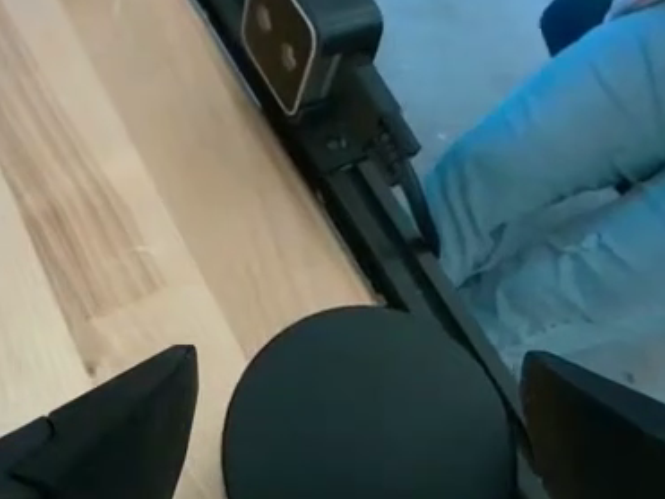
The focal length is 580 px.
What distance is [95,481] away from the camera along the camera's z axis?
0.065 m

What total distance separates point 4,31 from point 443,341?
0.740 feet

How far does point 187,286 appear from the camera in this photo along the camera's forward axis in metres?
0.197

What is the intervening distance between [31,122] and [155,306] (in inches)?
3.46

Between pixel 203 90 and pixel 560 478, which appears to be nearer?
pixel 560 478

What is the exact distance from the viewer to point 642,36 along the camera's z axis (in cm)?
65.2

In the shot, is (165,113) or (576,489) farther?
(165,113)

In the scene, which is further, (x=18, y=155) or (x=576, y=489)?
(x=18, y=155)

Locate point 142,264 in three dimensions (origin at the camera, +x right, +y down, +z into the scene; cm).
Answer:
(-6.6, 0.5, 19.7)

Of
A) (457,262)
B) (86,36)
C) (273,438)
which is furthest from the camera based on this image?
(457,262)

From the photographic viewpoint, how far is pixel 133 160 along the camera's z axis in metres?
0.214

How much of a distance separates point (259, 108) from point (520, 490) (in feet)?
0.551

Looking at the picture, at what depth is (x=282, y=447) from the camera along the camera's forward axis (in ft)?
0.280

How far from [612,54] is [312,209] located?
0.584 meters

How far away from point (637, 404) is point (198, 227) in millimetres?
158

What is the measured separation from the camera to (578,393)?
0.088 m

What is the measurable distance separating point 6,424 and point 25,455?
129mm

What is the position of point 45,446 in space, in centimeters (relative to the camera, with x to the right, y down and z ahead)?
(-3.3, 2.3, 6.4)

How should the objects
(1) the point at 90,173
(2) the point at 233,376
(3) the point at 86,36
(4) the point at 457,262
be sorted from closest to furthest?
(2) the point at 233,376 < (1) the point at 90,173 < (3) the point at 86,36 < (4) the point at 457,262

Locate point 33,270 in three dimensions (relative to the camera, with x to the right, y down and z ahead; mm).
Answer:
(-101, 7, 190)

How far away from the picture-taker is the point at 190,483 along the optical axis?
0.171 m

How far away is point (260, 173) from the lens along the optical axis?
0.221 meters

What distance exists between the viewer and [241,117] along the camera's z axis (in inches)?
9.05
